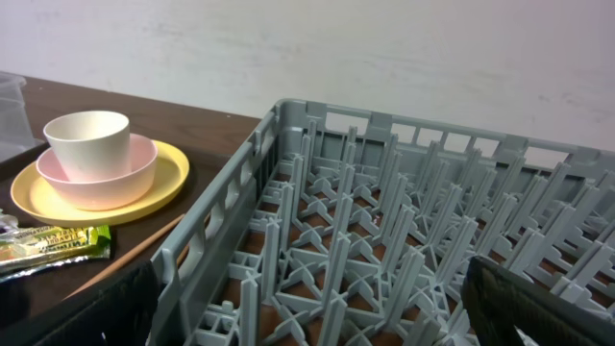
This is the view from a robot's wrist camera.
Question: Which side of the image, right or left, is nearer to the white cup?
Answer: left

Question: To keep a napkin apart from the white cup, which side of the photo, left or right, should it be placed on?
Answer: right

